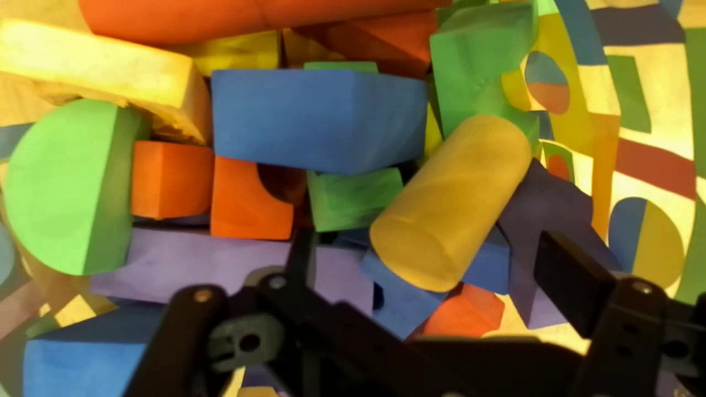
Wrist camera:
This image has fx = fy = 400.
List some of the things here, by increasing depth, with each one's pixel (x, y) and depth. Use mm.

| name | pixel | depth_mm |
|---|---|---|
| blue arch block | [338, 122] | 156 |
| yellow rectangular block | [62, 65] | 166 |
| green foam block | [67, 192] | 177 |
| blue arch block | [100, 355] | 177 |
| green foam block | [471, 51] | 179 |
| green foam block | [338, 203] | 186 |
| orange cube block | [399, 44] | 189 |
| blue rectangular block | [406, 306] | 192 |
| green foam block | [359, 66] | 194 |
| blue rectangular block | [489, 270] | 194 |
| orange arch block | [245, 205] | 195 |
| orange arch block | [170, 180] | 200 |
| purple foam block | [543, 200] | 202 |
| yellow rectangular block | [261, 51] | 204 |
| purple foam block | [160, 263] | 211 |
| orange arch block | [470, 311] | 237 |

